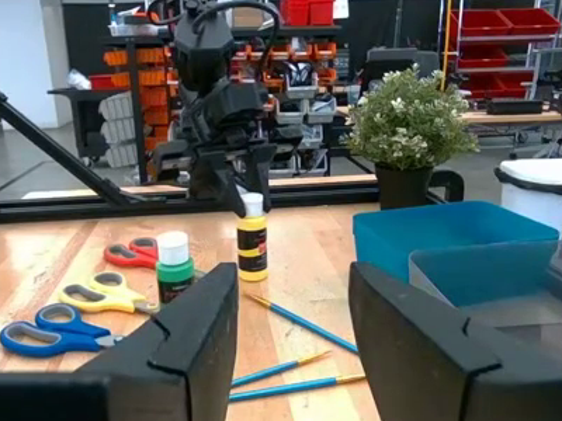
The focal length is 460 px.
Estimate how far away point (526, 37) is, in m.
3.79
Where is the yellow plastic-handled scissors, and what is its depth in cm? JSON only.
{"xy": [107, 295], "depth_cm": 48.8}
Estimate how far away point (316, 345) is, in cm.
40.6
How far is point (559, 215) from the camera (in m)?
1.83
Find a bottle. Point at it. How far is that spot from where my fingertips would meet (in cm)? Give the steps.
Where the fingertips would meet: pixel (292, 281), depth ≈ 10.9 cm
Bottle: pixel (253, 222), depth ≈ 50.0 cm
Ahead = object depth - fingertip depth = 50.0 - 10.9 = 39.1 cm
Right of the fingertips ≈ -0.5 cm
Down from the fingertips ≈ 0.2 cm
Straight-line distance = sqrt(ahead^2 + right^2 + down^2) = sqrt(39.1^2 + (-0.5)^2 + 0.2^2) = 39.1 cm
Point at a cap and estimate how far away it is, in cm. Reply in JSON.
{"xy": [172, 240], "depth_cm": 39.4}
